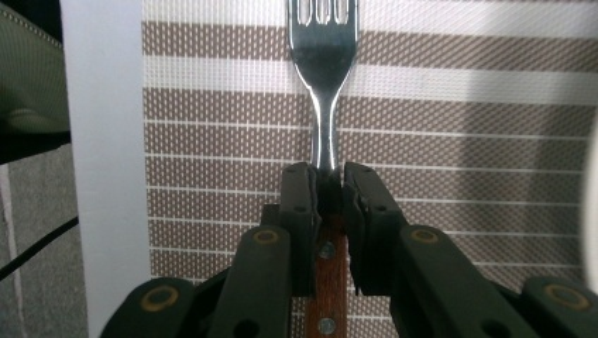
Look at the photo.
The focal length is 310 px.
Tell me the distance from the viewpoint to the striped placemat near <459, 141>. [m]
0.115 m.
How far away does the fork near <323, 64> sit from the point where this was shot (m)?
0.088 m.
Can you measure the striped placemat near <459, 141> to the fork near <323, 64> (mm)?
63 mm.
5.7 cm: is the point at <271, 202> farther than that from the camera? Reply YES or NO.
YES.
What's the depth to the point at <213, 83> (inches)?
4.4 in.
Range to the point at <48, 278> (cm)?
94.9 cm.
